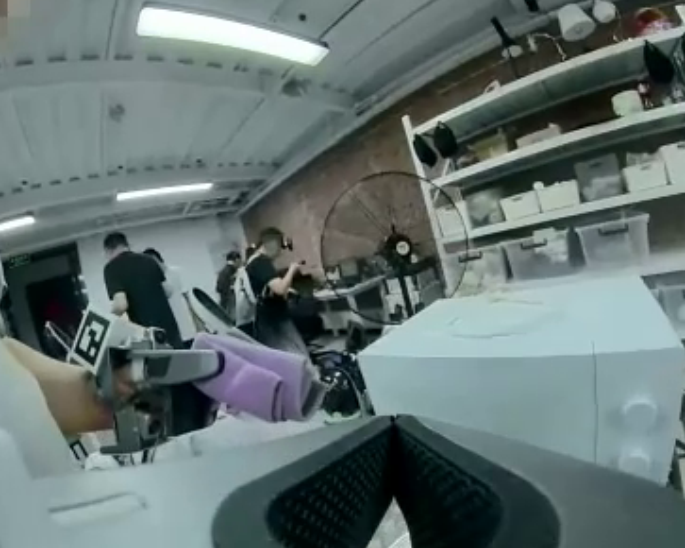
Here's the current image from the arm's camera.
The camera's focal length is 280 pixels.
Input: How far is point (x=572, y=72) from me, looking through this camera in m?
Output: 1.13 metres.
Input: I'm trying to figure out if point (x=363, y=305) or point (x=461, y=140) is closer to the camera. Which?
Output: Point (x=461, y=140).
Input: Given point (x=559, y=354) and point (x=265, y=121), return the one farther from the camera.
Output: Point (x=265, y=121).
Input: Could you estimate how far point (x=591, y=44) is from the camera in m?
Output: 1.11 metres.
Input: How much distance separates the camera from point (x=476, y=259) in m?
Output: 1.80 metres.
